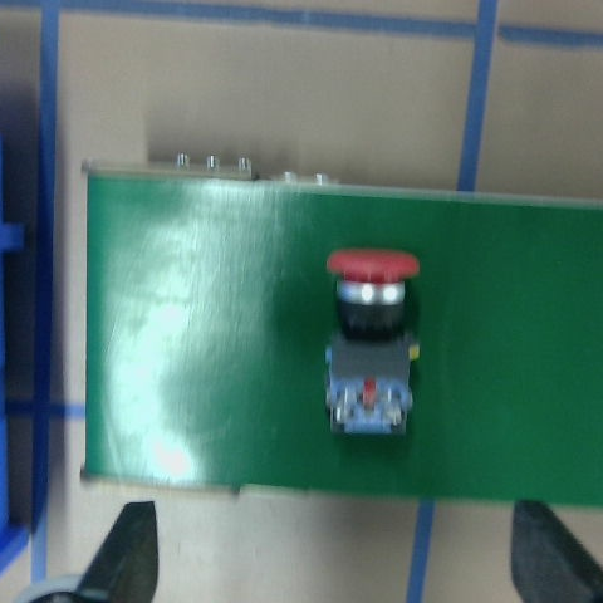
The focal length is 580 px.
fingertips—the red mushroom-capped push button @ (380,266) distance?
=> ~130 millimetres.
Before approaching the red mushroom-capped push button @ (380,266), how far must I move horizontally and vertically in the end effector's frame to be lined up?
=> 25 millimetres right, then 62 millimetres up.
